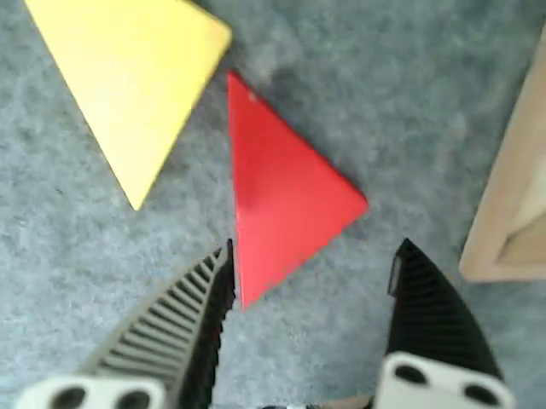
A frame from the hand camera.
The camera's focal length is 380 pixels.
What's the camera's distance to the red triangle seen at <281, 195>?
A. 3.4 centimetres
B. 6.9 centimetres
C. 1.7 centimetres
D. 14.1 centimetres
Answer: D. 14.1 centimetres
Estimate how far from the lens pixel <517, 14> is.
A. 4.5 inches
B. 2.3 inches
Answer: A. 4.5 inches
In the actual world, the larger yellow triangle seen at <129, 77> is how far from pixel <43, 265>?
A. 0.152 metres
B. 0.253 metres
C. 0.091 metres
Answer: C. 0.091 metres
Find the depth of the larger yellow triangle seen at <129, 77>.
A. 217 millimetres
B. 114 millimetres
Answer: B. 114 millimetres
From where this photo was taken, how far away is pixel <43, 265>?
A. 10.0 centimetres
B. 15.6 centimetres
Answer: B. 15.6 centimetres
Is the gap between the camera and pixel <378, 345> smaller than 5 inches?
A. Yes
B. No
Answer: B. No
